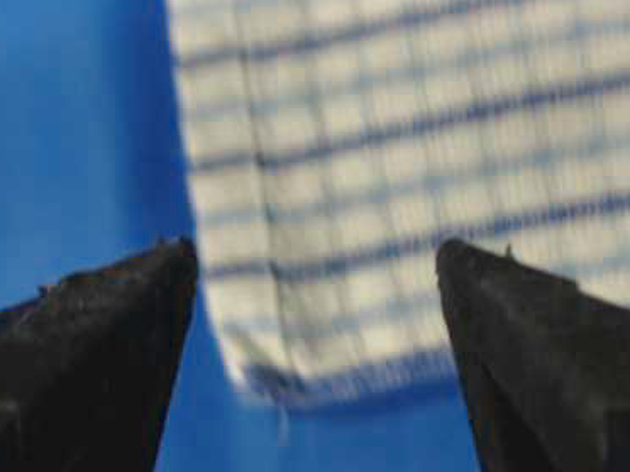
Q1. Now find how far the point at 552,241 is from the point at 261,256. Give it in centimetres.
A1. approximately 6.9 centimetres

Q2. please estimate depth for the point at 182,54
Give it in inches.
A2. approximately 10.8 inches

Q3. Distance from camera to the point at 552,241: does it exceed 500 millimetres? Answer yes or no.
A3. no

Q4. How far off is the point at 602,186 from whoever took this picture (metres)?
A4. approximately 0.252 metres

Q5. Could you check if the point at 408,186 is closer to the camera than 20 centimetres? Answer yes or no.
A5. no

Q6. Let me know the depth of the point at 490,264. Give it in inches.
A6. approximately 5.3 inches

